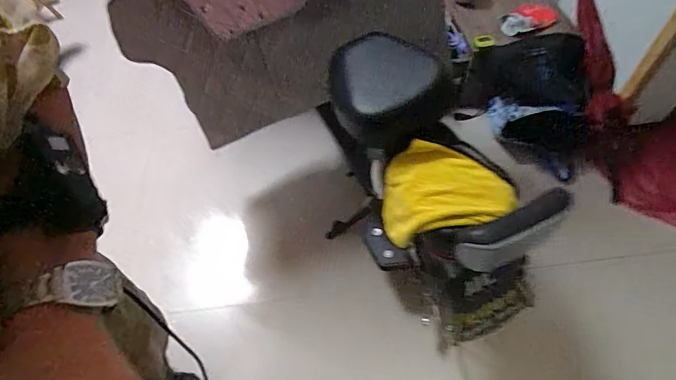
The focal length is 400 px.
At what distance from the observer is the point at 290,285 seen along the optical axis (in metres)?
1.354

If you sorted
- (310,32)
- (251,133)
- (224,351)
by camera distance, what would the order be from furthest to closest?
(251,133)
(224,351)
(310,32)

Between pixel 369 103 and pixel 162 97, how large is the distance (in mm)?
603

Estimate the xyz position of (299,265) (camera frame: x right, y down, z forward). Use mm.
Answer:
(-130, 260, 1385)

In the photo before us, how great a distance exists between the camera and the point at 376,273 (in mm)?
1225

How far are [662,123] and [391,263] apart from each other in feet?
3.839

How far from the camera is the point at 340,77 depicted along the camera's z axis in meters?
1.174

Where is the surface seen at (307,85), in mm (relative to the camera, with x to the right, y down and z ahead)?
(-96, -326, 1267)

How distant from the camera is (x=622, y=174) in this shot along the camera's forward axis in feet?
5.020

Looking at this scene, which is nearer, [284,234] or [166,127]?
[166,127]

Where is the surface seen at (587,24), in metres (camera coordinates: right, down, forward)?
(0.912, -0.605, 1.477)

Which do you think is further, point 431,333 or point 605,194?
point 605,194

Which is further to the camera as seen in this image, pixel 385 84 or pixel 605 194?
pixel 605 194

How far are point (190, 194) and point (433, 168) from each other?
0.913 metres

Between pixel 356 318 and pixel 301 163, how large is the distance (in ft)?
1.815

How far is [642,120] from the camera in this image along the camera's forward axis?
1490 mm

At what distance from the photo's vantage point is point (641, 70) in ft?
4.468

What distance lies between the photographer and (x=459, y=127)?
1741mm

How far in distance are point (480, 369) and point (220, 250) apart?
0.910m

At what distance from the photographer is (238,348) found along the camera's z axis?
124.7cm

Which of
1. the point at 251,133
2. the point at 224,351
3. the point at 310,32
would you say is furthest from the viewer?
the point at 251,133

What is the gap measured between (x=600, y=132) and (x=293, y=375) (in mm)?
1408

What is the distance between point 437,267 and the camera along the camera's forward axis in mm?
1021
